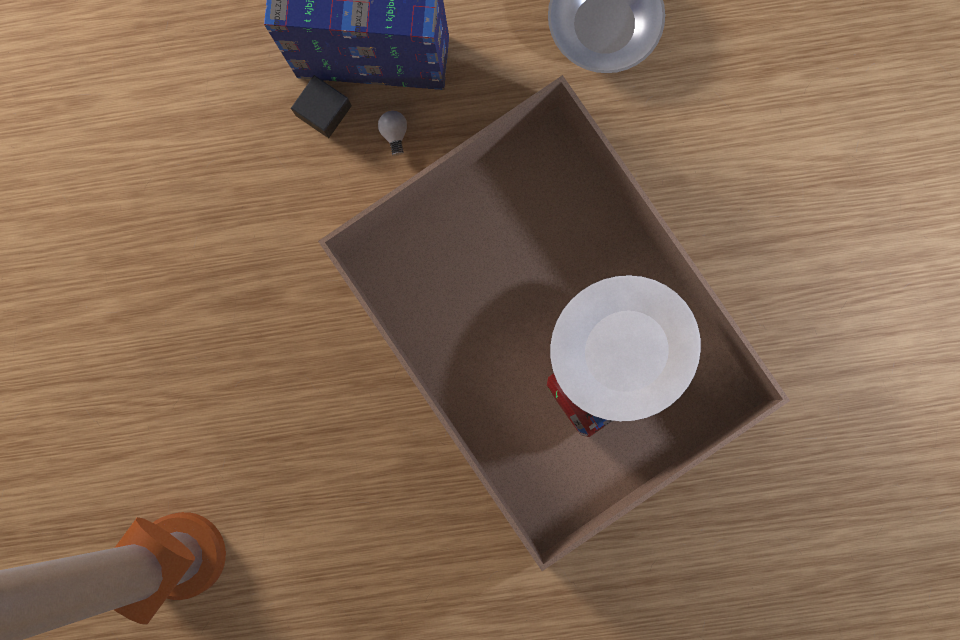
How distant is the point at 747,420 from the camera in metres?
1.546

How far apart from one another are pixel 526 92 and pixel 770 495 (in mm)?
510

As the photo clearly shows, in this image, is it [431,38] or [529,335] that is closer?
[431,38]

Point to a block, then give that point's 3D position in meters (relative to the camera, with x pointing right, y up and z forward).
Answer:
[321, 106], at (-0.169, 0.228, 1.621)

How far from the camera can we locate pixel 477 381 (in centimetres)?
163.8

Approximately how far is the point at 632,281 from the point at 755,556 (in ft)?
1.076

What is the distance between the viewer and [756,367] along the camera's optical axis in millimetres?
1539

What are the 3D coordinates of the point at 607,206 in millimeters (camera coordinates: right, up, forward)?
(138, 123, 1648)

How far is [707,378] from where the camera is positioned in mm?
1633

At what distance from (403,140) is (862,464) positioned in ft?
1.990

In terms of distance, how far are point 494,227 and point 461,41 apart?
0.209m

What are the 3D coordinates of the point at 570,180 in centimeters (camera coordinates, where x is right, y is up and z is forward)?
(9.8, 15.2, 165.1)

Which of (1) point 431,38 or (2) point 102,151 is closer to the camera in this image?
(1) point 431,38

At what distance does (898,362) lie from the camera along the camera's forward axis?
1.633m

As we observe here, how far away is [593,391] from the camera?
154.6cm

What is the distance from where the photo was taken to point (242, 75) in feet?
5.480

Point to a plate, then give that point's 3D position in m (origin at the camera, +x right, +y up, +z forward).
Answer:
[625, 348], at (0.149, -0.029, 1.558)

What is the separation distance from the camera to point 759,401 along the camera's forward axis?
1.630m
